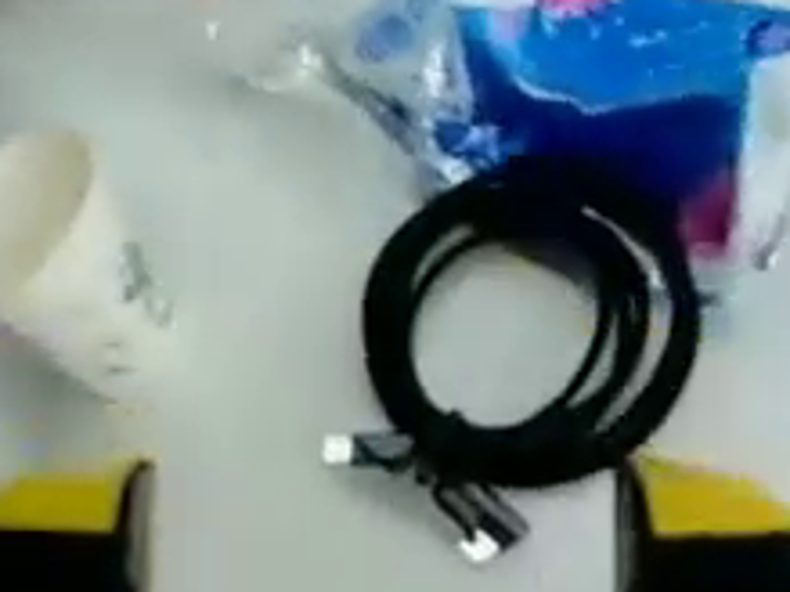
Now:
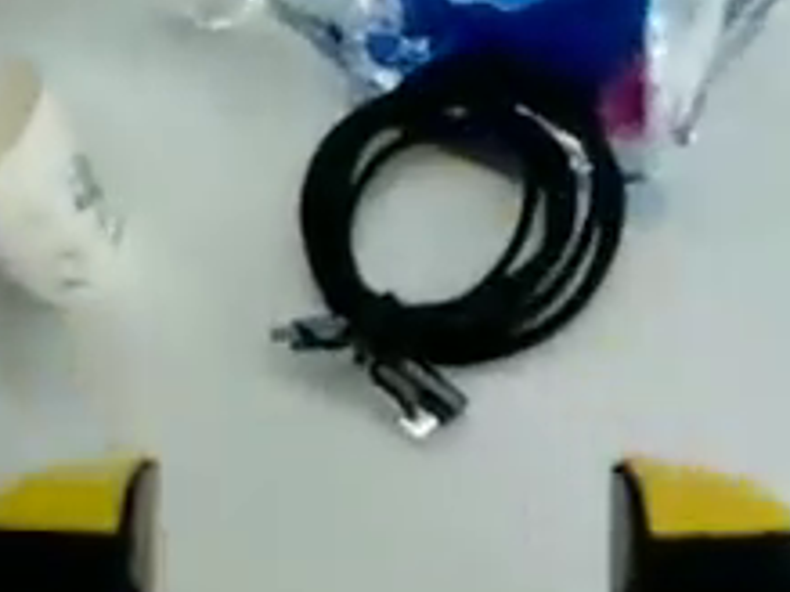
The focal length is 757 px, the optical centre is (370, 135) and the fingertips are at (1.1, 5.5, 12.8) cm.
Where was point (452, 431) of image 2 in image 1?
[512, 556]
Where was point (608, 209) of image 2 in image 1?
[684, 335]
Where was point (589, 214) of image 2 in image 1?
[666, 341]
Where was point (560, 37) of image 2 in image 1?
[645, 148]
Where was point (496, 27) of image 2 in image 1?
[577, 131]
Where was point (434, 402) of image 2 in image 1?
[495, 527]
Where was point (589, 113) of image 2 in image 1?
[669, 229]
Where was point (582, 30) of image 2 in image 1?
[668, 143]
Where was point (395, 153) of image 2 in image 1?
[461, 252]
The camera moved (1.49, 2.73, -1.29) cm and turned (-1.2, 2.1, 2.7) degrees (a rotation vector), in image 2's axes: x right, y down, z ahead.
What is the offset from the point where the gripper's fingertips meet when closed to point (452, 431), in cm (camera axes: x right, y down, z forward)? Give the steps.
Same point in image 1: (512, 556)
Lens distortion: too large to triangulate
Depth ≈ 20.2 cm
Right of the camera ≈ 2.3 cm
Down from the camera ≈ 8.4 cm
From the fingertips = (right, down, depth) - fingertips = (2.3, 8.4, 20.2) - (1.1, 5.5, 12.8) = (1.2, 2.9, 7.4) cm
Between the fingers? no
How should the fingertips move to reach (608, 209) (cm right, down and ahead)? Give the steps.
Same point in image 1: (684, 335)
Lens distortion: too large to triangulate
Depth ≈ 22.0 cm
Right of the camera ≈ 7.2 cm
Down from the camera ≈ 2.2 cm
From the fingertips = (right, down, depth) - fingertips = (7.2, 2.2, 22.0) - (1.1, 5.5, 12.8) = (6.1, -3.3, 9.2) cm
Between the fingers? no
